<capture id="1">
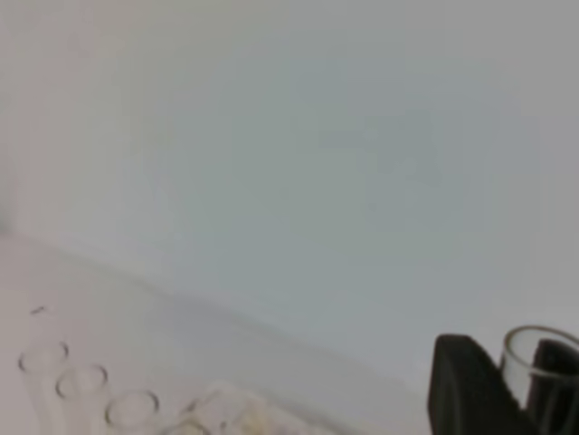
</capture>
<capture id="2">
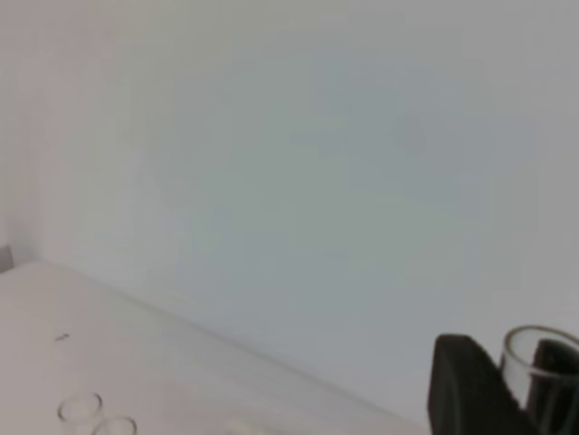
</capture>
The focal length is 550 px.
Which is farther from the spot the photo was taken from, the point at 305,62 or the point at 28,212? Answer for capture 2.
The point at 28,212.
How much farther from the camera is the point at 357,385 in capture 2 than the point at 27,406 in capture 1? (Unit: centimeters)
6.0 cm.
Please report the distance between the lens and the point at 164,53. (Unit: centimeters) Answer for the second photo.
~40.3 cm.
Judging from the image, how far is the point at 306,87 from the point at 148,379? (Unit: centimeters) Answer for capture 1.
~22.8 cm.
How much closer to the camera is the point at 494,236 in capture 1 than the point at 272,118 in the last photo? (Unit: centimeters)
5.3 cm.
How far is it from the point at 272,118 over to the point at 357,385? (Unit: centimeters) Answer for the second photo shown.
~21.1 cm.
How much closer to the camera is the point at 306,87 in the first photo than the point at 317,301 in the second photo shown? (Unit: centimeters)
7.4 cm.
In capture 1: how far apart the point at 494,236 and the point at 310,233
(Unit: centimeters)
~12.1 cm.
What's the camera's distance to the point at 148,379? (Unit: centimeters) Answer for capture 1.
~39.1 cm.
